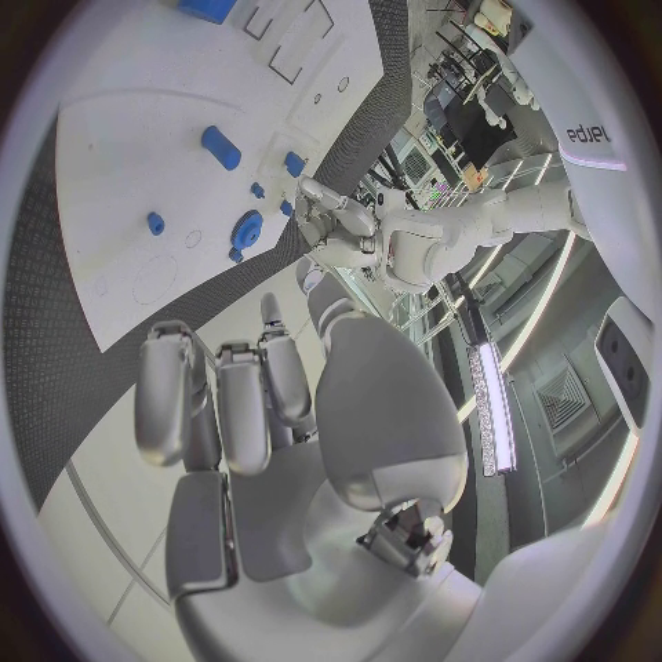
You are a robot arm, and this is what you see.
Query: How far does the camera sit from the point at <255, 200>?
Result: 24.9 centimeters
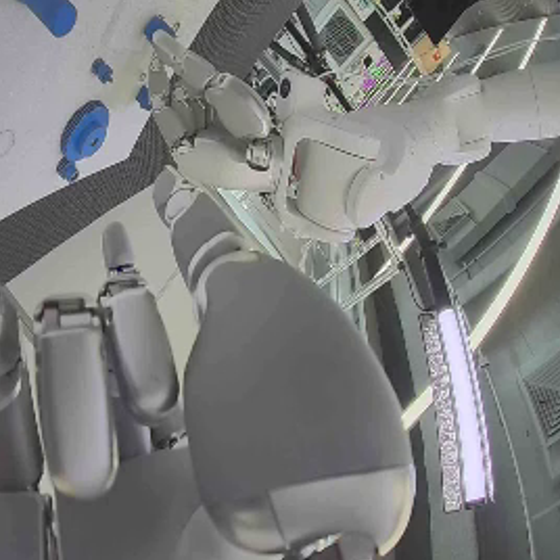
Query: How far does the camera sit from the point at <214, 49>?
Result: 38.3 centimeters
